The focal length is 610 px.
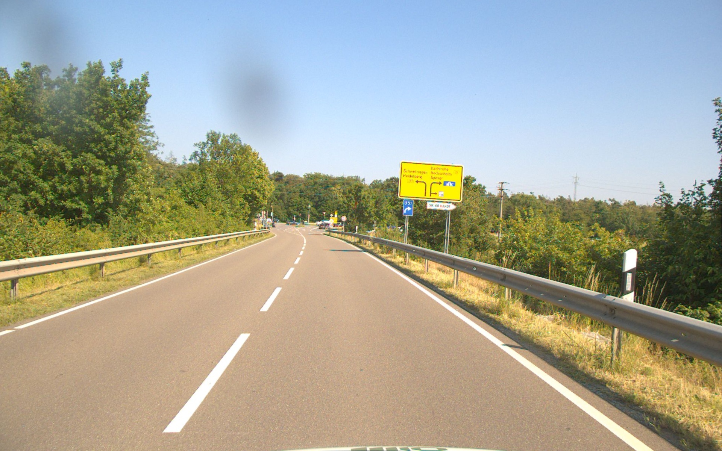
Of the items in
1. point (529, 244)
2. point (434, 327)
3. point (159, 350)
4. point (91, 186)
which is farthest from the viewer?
point (91, 186)

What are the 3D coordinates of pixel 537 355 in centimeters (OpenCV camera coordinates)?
(197, 147, 700)

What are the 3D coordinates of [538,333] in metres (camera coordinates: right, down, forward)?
(2.33, 1.45, 8.25)

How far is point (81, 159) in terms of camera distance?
22.1 m

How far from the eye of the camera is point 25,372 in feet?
20.0

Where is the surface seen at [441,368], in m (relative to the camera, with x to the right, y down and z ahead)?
(0.77, 1.45, 6.31)

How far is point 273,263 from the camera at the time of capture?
22.0m

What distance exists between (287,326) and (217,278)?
26.6ft

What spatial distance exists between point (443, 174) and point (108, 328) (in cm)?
2320

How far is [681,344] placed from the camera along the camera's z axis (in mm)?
5223

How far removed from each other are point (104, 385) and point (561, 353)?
4.96 meters

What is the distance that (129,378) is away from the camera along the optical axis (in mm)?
5937

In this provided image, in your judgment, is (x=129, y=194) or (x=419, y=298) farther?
(x=129, y=194)

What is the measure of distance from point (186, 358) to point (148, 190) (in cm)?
2328

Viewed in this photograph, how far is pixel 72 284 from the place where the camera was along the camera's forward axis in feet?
46.8

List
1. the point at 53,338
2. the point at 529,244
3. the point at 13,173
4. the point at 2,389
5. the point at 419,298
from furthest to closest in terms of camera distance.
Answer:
1. the point at 13,173
2. the point at 529,244
3. the point at 419,298
4. the point at 53,338
5. the point at 2,389

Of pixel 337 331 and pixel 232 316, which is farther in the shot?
pixel 232 316

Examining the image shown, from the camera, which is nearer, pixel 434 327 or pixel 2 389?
pixel 2 389

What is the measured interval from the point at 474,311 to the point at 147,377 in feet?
19.8

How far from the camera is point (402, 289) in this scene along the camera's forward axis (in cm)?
1379

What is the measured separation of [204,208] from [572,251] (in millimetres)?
28080

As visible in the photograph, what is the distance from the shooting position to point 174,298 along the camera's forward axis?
1196cm

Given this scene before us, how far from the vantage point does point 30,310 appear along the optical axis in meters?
9.62
